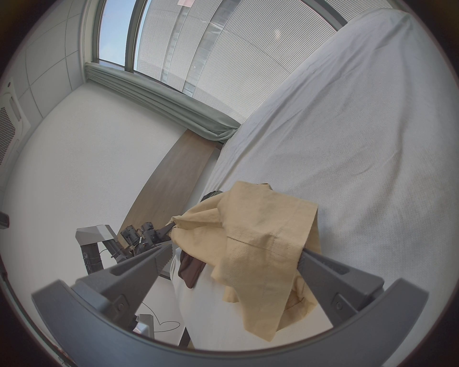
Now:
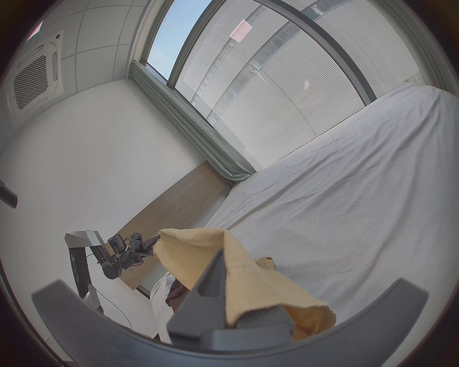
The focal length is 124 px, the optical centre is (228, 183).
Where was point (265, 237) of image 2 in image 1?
[257, 173]
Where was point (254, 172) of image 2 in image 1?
[238, 125]
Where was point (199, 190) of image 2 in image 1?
[189, 159]
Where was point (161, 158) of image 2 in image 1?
[141, 142]
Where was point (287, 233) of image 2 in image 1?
[279, 157]
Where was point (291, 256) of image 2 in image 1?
[288, 179]
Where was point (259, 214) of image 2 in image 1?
[249, 156]
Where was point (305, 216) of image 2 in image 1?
[295, 134]
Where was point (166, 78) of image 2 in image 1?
[122, 64]
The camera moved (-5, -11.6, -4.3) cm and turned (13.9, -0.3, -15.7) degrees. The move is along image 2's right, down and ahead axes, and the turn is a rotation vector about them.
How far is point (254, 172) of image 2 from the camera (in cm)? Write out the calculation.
Same point in image 1: (238, 125)
Lens distortion: small
Without the rotation = (238, 125) rotated by (-13.9, 0.3, 15.7) degrees = (248, 163)
Disparity in y = 163 - 172 = -9 px, too small to triangulate
Depth ~ 142.0 cm
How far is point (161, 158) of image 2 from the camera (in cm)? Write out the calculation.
Same point in image 1: (141, 142)
Lens distortion: too large to triangulate
Depth ~ 121.6 cm
